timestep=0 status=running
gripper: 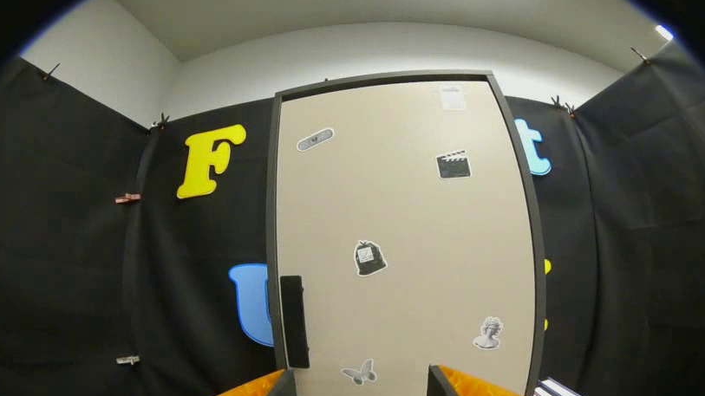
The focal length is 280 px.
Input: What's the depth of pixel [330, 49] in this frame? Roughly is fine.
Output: 121cm
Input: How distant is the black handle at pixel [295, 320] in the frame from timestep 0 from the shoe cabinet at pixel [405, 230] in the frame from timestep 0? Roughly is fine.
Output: 21cm
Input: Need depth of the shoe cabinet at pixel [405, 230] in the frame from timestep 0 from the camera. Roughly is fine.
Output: 38cm
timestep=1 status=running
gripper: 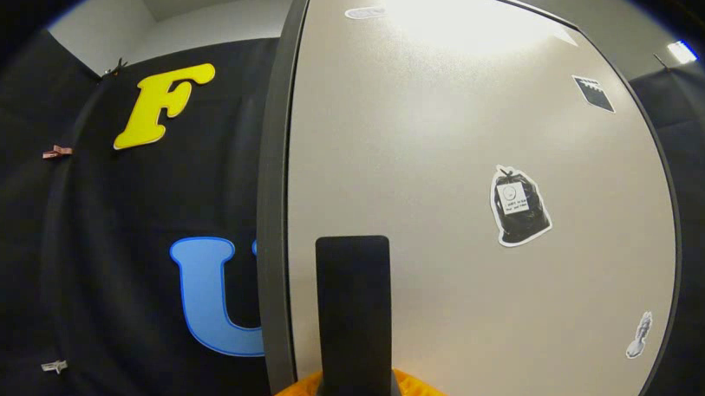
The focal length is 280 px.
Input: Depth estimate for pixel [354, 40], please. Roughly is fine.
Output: 18cm
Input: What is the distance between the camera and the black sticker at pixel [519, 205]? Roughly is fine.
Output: 15cm
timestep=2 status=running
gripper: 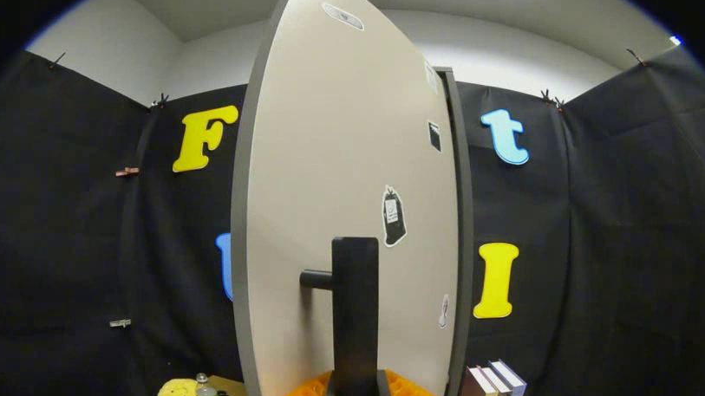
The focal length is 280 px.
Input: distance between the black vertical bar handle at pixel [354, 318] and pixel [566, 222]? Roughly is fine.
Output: 110cm
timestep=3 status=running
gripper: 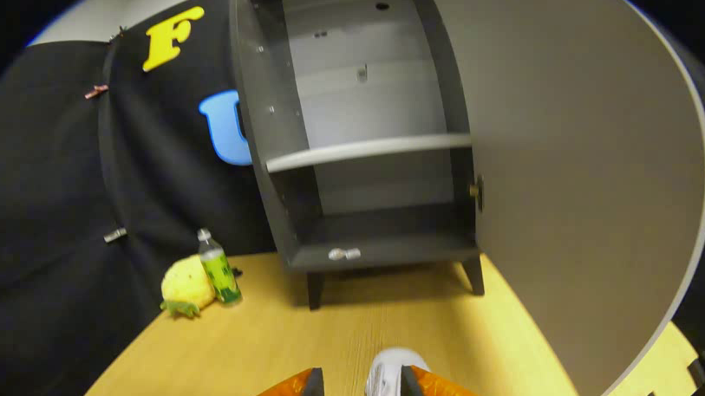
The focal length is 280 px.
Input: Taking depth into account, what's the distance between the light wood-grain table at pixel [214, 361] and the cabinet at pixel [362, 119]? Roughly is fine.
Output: 68cm
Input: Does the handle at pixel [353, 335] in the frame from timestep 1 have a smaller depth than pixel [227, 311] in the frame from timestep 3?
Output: yep
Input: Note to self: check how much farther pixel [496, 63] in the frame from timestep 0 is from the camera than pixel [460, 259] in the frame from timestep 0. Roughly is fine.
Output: 81cm
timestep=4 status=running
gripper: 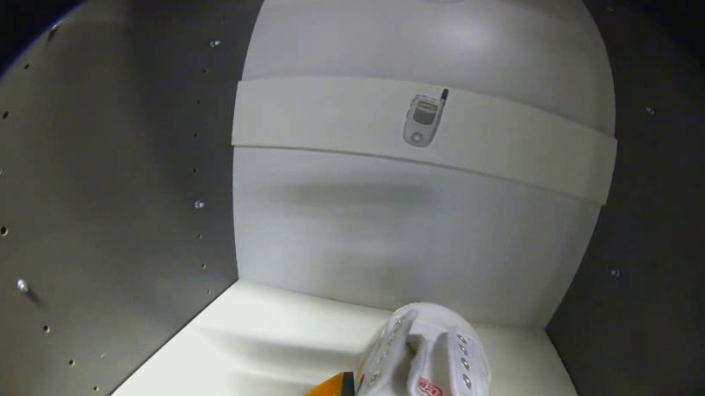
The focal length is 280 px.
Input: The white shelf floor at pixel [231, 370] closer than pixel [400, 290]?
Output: yep
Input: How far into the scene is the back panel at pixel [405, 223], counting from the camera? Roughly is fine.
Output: 22cm
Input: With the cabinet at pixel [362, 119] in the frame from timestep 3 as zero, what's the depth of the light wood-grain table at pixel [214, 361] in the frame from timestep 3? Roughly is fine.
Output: -31cm
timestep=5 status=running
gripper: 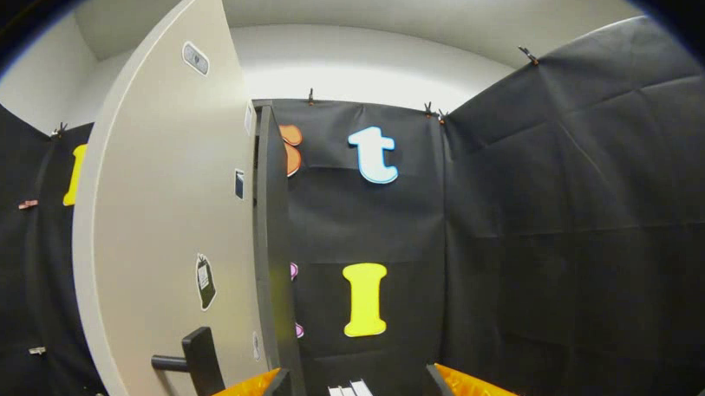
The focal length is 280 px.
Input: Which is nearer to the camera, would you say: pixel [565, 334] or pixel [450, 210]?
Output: pixel [565, 334]
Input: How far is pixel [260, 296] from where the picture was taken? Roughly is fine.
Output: 40cm
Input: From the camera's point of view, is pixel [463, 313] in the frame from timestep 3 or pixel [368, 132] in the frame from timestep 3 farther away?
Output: pixel [368, 132] in the frame from timestep 3
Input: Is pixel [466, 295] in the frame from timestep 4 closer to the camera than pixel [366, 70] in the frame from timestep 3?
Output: yep
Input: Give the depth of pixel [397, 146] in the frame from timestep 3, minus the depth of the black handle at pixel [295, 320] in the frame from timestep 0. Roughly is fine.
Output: 7cm
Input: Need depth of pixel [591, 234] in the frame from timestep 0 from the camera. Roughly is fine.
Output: 78cm
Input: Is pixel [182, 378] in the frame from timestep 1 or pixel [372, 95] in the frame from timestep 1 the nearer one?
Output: pixel [372, 95] in the frame from timestep 1
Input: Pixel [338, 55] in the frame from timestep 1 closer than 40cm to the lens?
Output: yep
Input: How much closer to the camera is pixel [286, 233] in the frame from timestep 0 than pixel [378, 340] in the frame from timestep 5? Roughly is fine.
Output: 49cm
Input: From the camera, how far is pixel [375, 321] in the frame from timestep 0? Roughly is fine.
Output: 35cm
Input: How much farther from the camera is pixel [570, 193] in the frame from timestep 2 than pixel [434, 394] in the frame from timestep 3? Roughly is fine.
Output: 79cm
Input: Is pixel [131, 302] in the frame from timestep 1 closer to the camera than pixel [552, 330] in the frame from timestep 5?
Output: yep
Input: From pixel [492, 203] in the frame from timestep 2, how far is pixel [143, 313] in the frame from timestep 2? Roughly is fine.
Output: 135cm
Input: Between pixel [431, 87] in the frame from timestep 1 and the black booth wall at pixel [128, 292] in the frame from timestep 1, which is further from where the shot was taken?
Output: the black booth wall at pixel [128, 292] in the frame from timestep 1
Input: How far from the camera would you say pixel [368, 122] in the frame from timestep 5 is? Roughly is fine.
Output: 115cm
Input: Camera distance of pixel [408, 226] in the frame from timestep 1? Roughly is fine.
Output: 15cm
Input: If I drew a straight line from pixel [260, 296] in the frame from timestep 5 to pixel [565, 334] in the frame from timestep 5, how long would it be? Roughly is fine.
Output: 75cm
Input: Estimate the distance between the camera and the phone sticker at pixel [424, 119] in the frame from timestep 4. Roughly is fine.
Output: 20cm
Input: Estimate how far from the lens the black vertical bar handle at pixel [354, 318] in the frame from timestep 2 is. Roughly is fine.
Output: 10cm
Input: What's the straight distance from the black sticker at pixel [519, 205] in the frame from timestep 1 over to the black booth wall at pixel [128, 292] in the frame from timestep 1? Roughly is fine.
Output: 72cm
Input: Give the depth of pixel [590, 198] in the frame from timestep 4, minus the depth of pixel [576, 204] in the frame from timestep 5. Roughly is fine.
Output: -39cm
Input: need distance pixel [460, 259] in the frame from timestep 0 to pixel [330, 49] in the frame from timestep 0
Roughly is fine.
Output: 130cm
